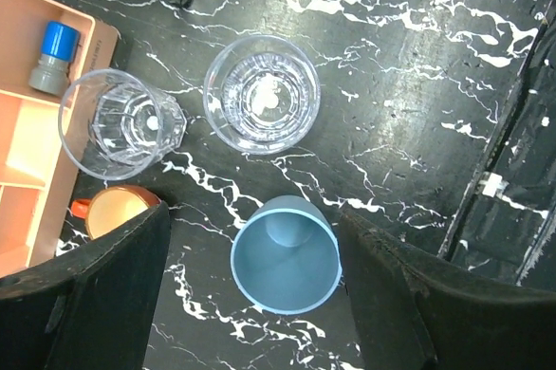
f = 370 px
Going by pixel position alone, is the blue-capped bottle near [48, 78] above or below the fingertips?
above
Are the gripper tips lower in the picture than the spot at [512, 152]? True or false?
true
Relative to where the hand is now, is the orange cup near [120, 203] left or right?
left
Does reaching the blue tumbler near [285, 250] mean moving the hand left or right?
right
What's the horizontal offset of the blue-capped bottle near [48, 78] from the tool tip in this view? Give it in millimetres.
left by 192 millimetres
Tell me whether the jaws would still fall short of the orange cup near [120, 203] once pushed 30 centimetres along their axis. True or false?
false
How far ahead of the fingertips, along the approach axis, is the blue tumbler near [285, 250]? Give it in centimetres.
about 8.8 centimetres
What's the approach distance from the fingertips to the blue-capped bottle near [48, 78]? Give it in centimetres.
about 20.3 centimetres
